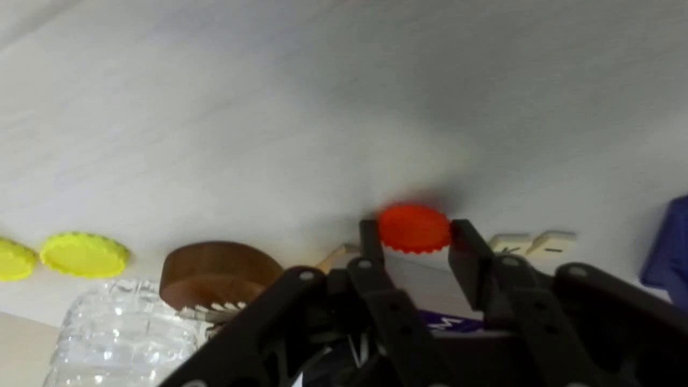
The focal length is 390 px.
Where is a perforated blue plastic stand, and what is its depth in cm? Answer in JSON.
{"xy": [665, 270], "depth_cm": 21.4}
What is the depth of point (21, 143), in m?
0.126
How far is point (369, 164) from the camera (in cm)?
14.6
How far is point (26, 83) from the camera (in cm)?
10.9
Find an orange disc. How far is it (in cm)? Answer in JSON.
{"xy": [411, 224], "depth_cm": 16.2}
